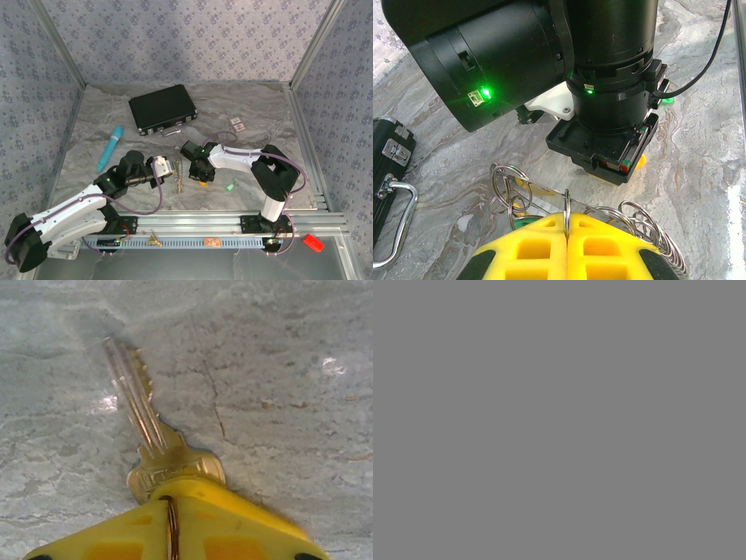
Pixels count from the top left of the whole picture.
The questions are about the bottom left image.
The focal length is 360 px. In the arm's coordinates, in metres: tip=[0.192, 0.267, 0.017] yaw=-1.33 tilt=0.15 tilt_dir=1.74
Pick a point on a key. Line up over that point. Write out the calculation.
Key: pixel (151, 436)
Where the gripper would land: (177, 501)
Offset right in the image: about -0.006 m
Offset up in the image: about 0.021 m
Image right, in the arm's axes = (cos(yaw), sin(yaw)) = (cos(-1.33), sin(-1.33)) = (0.238, -0.971)
Image up, in the arm's axes = (-sin(yaw), cos(yaw)) = (0.971, 0.238)
Move = offset right * image right + offset up * image up = -0.006 * (0.238, -0.971) + 0.021 * (0.971, 0.238) = (0.019, 0.011) m
Goal = tip + move = (0.192, 0.267) + (0.019, 0.011) = (0.211, 0.278) m
Length of the move = sqrt(0.019^2 + 0.011^2) = 0.022 m
Lined up before the move (within 0.02 m)? 0.022 >= 0.02, so no
